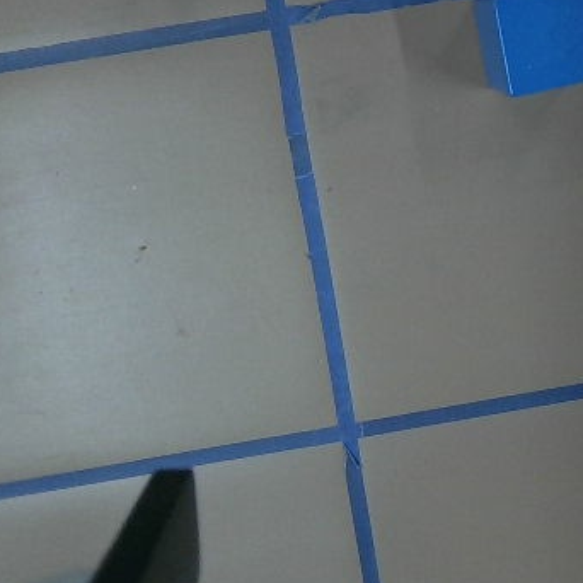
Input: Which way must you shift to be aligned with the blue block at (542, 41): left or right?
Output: Right.
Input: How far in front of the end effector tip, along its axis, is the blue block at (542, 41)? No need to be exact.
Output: 9 in.
